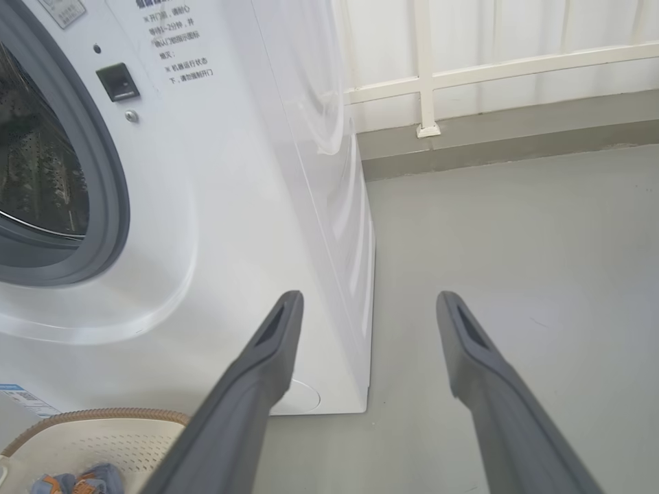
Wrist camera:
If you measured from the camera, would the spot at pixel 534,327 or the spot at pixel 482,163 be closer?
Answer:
The spot at pixel 534,327.
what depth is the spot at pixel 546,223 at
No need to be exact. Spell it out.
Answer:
Twenty-five inches.
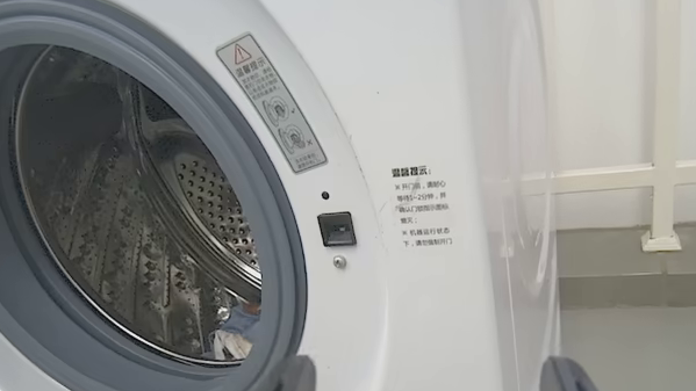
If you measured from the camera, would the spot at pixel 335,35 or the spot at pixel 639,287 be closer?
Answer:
The spot at pixel 335,35.
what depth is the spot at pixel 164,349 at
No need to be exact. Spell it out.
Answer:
Twenty-two inches.
